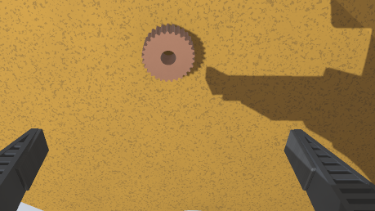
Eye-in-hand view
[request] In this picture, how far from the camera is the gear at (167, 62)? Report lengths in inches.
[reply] 10.3 inches
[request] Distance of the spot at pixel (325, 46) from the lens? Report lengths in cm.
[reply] 28.0 centimeters
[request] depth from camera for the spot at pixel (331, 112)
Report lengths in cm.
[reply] 32.1 centimeters
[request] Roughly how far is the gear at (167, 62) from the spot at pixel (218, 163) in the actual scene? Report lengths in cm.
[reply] 15.6 centimeters
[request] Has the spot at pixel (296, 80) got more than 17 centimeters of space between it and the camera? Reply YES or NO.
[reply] YES
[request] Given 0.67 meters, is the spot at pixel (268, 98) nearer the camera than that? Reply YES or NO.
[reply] YES
